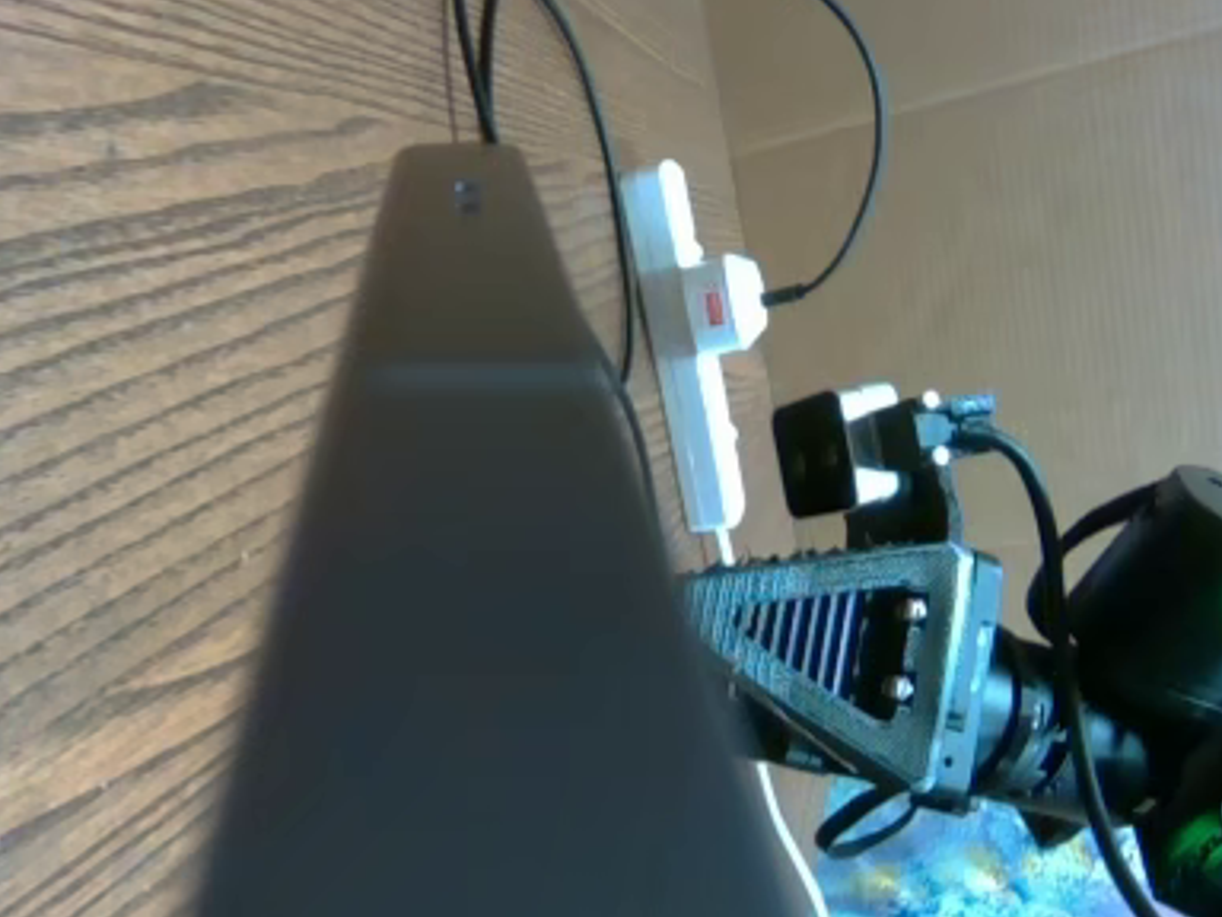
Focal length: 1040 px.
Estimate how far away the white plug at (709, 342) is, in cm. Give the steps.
Actual span ≈ 5.7 cm
Edges: (652, 354), (758, 332)
Apparent span = √((758 − 652)² + (354 − 332)²) = 108 px
Depth = focal length × actual span / apparent span = 1040 × 5.7 / 108 = 54.9 cm
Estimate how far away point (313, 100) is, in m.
0.282
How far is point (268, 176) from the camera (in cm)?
25.9
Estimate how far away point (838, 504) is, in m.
0.346
